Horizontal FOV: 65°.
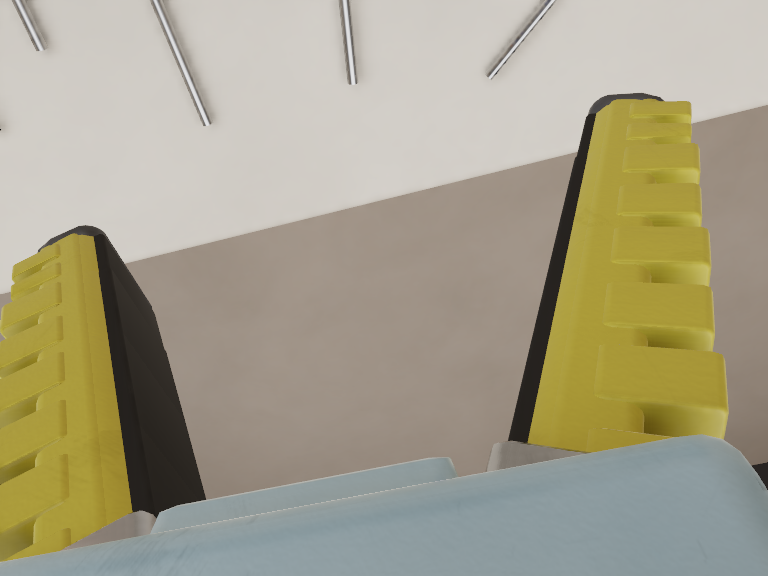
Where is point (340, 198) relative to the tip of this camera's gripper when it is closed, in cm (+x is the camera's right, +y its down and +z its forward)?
(-2.4, -5.0, 30.6)

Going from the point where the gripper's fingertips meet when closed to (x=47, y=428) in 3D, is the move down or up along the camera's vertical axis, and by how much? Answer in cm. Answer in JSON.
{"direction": "down", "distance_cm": 3.6}

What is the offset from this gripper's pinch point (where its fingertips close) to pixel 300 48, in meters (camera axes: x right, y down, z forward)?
(-0.044, -0.134, 0.239)

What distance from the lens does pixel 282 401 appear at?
167.3 cm

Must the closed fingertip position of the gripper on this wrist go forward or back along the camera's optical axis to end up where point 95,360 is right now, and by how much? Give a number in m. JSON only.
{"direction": "back", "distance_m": 0.043}

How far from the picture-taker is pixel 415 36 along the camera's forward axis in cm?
37.7

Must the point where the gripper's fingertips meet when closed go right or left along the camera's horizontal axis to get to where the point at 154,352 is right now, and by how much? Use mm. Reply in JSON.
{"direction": "left", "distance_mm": 39}

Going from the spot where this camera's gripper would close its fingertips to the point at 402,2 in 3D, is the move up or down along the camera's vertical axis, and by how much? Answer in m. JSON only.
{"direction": "up", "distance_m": 0.157}

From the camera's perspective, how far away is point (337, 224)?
132.6cm

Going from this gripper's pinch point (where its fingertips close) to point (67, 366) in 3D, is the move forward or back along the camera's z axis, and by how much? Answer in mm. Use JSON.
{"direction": "back", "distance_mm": 44}

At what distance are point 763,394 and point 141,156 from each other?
1.898 metres

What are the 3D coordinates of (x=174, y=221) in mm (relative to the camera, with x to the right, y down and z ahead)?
(-157, -50, 450)

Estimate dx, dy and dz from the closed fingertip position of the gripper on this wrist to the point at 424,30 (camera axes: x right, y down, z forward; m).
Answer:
(0.033, -0.144, 0.236)

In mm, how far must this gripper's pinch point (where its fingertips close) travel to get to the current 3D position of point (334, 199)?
312

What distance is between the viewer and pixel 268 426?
5.693 feet

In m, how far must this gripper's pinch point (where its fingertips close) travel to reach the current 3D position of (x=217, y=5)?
0.284

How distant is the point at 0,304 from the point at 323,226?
2.600ft

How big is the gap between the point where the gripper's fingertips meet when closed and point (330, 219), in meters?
1.190

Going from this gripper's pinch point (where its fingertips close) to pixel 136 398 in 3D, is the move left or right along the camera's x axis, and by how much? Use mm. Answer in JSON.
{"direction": "left", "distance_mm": 29}

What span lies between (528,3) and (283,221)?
0.736 ft
